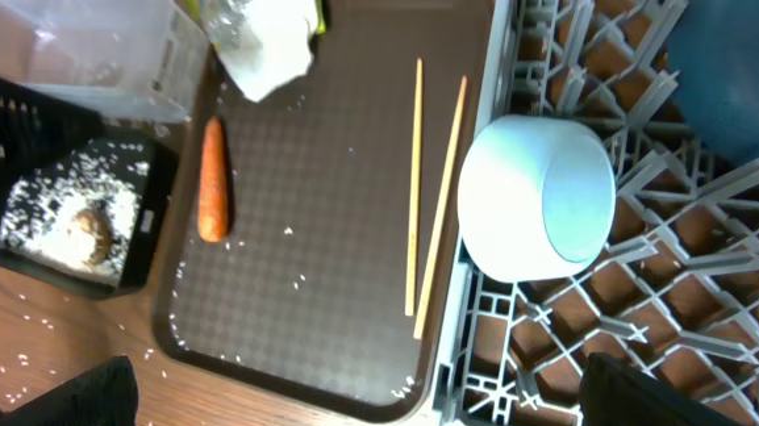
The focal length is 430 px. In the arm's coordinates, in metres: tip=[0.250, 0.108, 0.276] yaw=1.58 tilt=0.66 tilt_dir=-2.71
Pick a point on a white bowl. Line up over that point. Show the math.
White bowl: pixel (536, 179)
Spot straight below the gripper: (453, 335)
Error right in the image ≈ 0.052 m
Error up in the image ≈ 0.092 m
Image right, in the arm's axes = (cos(yaw), sin(yaw)) = (cos(1.58), sin(1.58)) = (-0.009, 1.000)
Image up, in the arm's axes = (-sin(yaw), cos(yaw)) = (-1.000, -0.009)
Move = error right · image right + error up · image up = 0.052 · (-0.009, 1.000) + 0.092 · (-1.000, -0.009) = (-0.092, 0.051) m
Goal = tip + move = (0.250, 0.108) + (-0.092, 0.051) = (0.158, 0.159) m
Distance to move = √((-0.092)² + 0.051²) = 0.105 m
Lined up already (within 0.02 m)? 0.105 ≥ 0.02, so no
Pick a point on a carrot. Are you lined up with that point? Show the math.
Carrot: pixel (212, 179)
Spot straight below the gripper: (453, 335)
Error right in the image ≈ -0.248 m
Error up in the image ≈ 0.144 m
Image right, in the arm's axes = (cos(yaw), sin(yaw)) = (cos(1.58), sin(1.58)) = (-0.009, 1.000)
Image up, in the arm's axes = (-sin(yaw), cos(yaw)) = (-1.000, -0.009)
Move = error right · image right + error up · image up = -0.248 · (-0.009, 1.000) + 0.144 · (-1.000, -0.009) = (-0.142, -0.249) m
Goal = tip + move = (0.250, 0.108) + (-0.142, -0.249) = (0.108, -0.141) m
Distance to move = √((-0.142)² + (-0.249)²) = 0.287 m
Lined up (within 0.02 m)? 0.287 ≥ 0.02, so no
